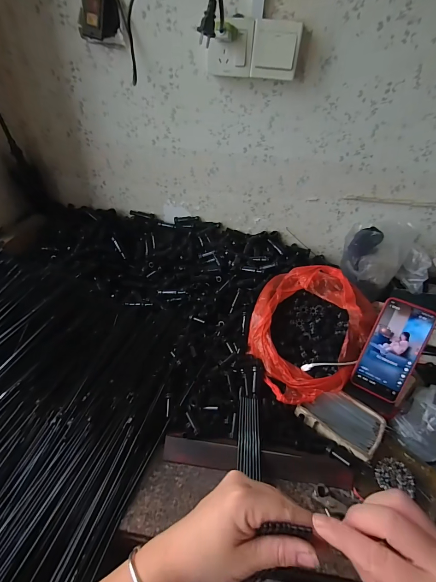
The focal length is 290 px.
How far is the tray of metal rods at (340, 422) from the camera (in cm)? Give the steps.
Edges: (298, 405), (374, 452)
True span ≈ 15.2 cm
Span in the image = √((374 − 298)² + (452 − 405)²) = 89 px
Distance = focal length × true span / span in the image = 290 × 15.2 / 89 = 49.5 cm
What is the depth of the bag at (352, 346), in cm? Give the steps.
Edges: (310, 265), (310, 402)
True span ≈ 27.1 cm
Span in the image = 402 − 265 = 137 px
Distance = focal length × true span / span in the image = 290 × 27.1 / 137 = 57.4 cm
